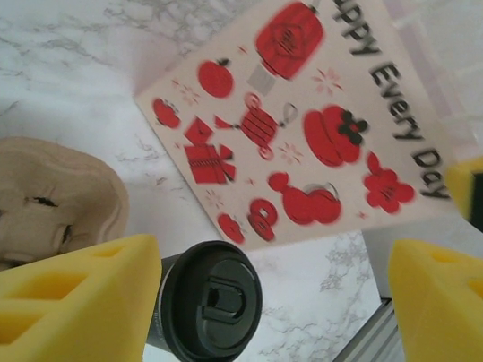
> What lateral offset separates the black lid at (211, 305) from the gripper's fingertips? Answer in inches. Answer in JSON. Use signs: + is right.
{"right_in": -1.7}
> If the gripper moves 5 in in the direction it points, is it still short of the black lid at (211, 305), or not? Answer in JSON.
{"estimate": false}
